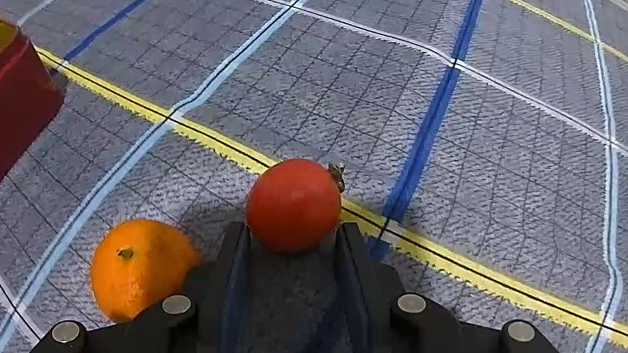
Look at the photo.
Q1. Sweeping a ruler's edge bottom-to-top across the picture, which object does it meet first, the red fruit at (294, 205) or the orange at (139, 267)?
A1. The orange.

Q2. Would the centre of the photo get closer to the orange at (139, 267) if the orange at (139, 267) were nudged slightly leftward?
A2. No.

Q3. If you stood behind the camera looking the way it points, which hand would be on the side of the orange at (139, 267): right or left?
A3. Left.

Q4. Suppose a camera move to centre the blue-grey plaid cloth at (475, 90) is too large. Which side of centre will the blue-grey plaid cloth at (475, 90) end up on, left or right?
A4. Left.

Q5. Sliding a ruler held flat across the picture from its top edge downward, which of the orange at (139, 267) or the red fruit at (294, 205) does the ruler reach first?
A5. The red fruit.

